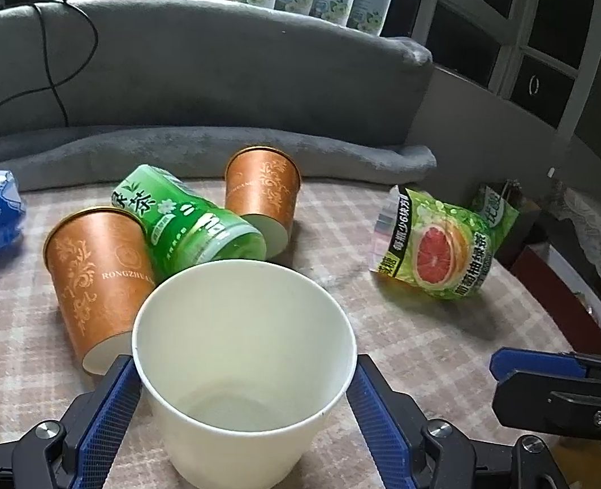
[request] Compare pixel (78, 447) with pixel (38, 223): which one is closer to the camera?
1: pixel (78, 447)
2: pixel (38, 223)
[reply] 1
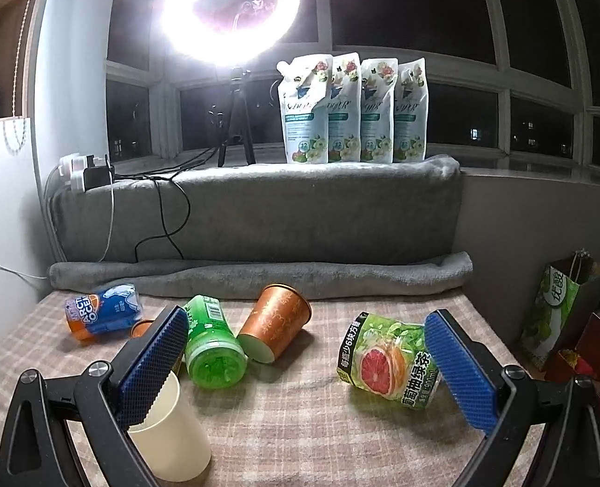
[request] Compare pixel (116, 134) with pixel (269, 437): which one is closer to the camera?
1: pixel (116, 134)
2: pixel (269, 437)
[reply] 2
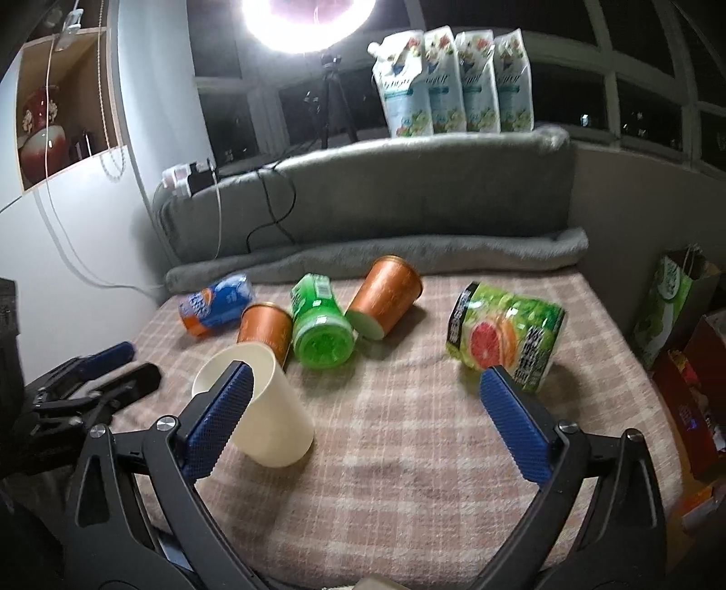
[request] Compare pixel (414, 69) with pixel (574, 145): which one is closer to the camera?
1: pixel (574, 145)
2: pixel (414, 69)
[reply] 1
